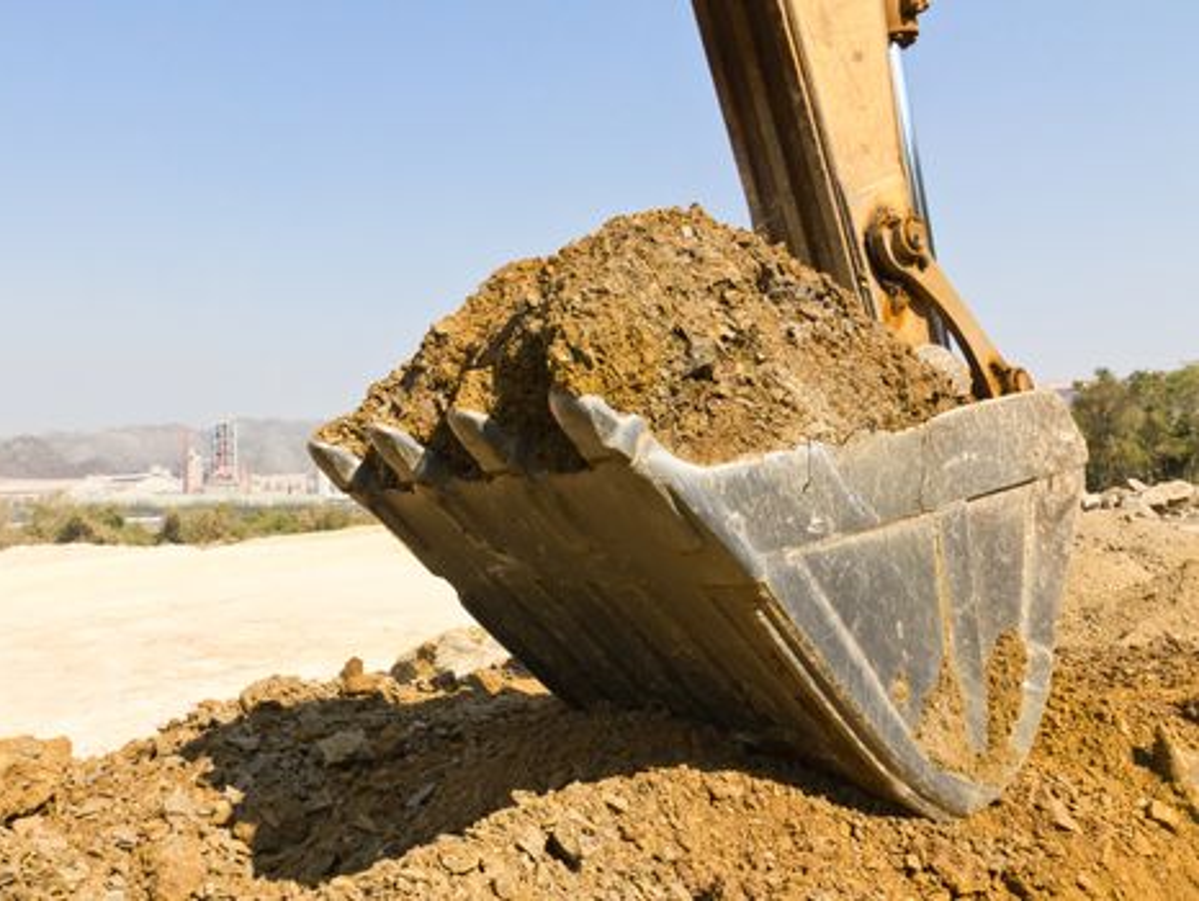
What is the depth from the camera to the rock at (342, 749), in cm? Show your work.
Opposite edges: (319, 756), (367, 737)
Physical size across the line of sight ≈ 16.0 cm
Apparent size = sqrt((367 - 319)^2 + (756 - 737)^2) = 52 px
Focal length ≈ 1370 px
Distance from the camera = focal length * physical size / apparent size = 1370 * 16.0 / 52 = 421.5 cm
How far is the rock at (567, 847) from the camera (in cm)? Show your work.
Opposite edges: (545, 835), (584, 861)
Physical size across the line of sight ≈ 10.3 cm
Apparent size = sqrt((584 - 545)^2 + (861 - 835)^2) = 47 px
Distance from the camera = focal length * physical size / apparent size = 1370 * 10.3 / 47 = 300.2 cm
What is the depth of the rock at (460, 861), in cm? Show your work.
Opposite edges: (440, 861), (480, 861)
Physical size across the line of sight ≈ 8.7 cm
Apparent size = 480 - 440 = 40 px
Distance from the camera = focal length * physical size / apparent size = 1370 * 8.7 / 40 = 298.0 cm
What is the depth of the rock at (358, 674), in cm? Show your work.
Opposite edges: (339, 678), (380, 679)
Physical size across the line of sight ≈ 16.2 cm
Apparent size = sqrt((380 - 339)^2 + (679 - 678)^2) = 41 px
Distance from the camera = focal length * physical size / apparent size = 1370 * 16.2 / 41 = 541.3 cm
